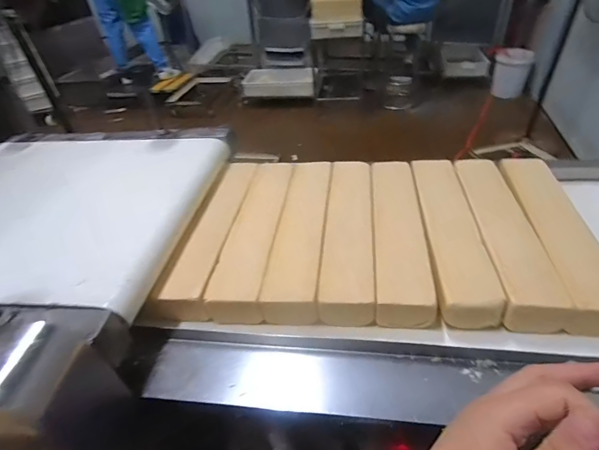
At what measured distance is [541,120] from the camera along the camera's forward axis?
2115mm

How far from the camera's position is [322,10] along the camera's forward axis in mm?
2087

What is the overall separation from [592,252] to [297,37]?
8.391ft

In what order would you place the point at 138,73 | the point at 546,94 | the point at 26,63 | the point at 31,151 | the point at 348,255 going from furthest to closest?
the point at 138,73, the point at 546,94, the point at 26,63, the point at 31,151, the point at 348,255

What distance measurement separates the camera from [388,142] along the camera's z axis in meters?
2.823

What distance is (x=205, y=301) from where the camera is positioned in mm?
485

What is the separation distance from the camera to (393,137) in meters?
2.816

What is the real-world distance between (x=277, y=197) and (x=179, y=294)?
23.9cm

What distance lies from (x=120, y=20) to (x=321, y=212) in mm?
2518

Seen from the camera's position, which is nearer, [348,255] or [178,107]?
[348,255]

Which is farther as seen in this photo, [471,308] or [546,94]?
[546,94]

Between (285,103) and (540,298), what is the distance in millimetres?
2619

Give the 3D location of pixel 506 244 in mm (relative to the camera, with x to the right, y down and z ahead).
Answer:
(292, 27, 497)

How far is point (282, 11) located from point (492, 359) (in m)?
2.545

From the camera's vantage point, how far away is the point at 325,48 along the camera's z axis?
8.687 feet

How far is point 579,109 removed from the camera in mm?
1835

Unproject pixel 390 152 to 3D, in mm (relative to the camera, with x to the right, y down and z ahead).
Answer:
(723, -569, 2844)

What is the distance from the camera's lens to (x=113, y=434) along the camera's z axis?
18.49 inches

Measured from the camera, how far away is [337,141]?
2.811 metres

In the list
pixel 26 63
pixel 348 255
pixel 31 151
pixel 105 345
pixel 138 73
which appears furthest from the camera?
pixel 138 73

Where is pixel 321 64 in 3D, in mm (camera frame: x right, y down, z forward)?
(169, -1205, 2736)

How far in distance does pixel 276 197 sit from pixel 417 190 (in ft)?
0.807

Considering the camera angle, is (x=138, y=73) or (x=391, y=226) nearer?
(x=391, y=226)
